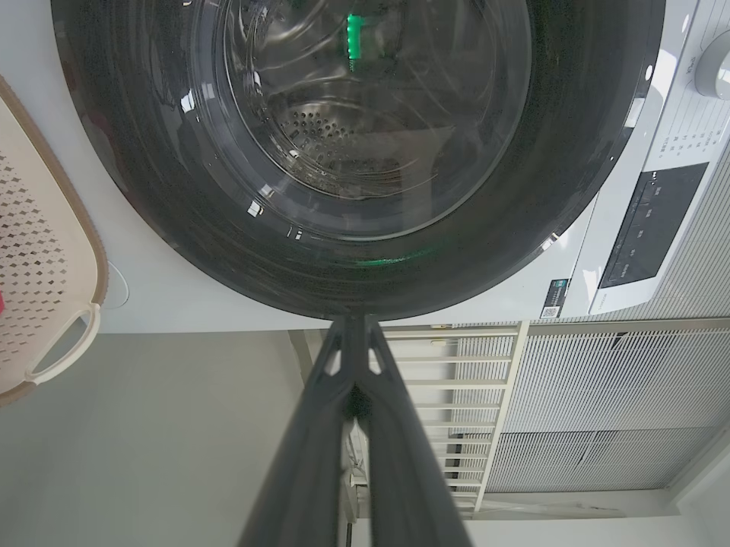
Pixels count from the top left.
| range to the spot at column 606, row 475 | 225 cm |
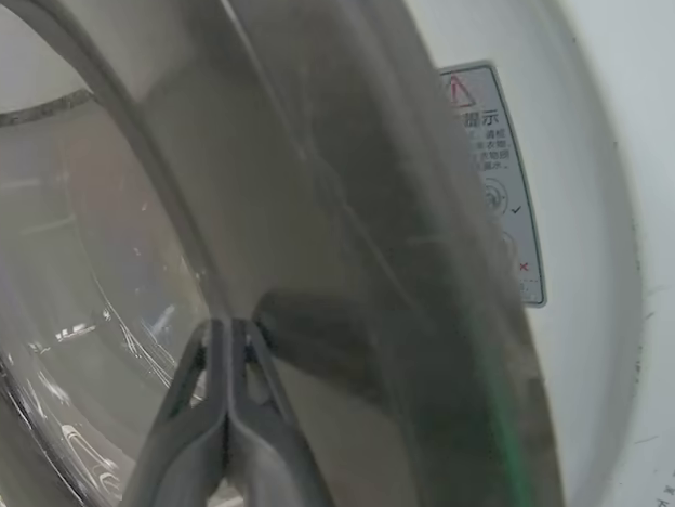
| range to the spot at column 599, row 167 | 20 cm |
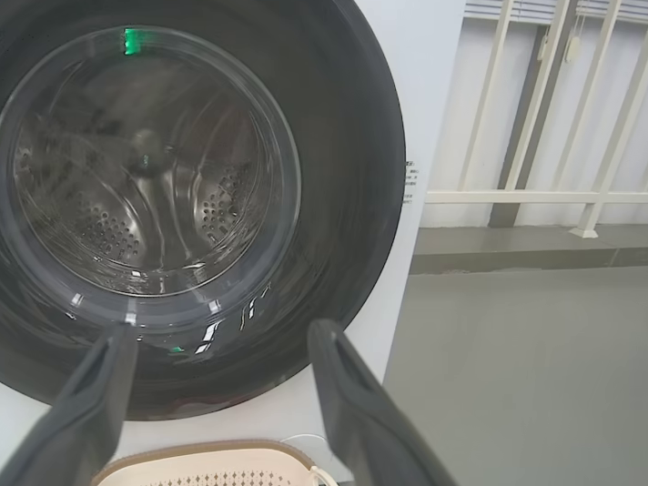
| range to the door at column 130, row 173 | 44 cm |
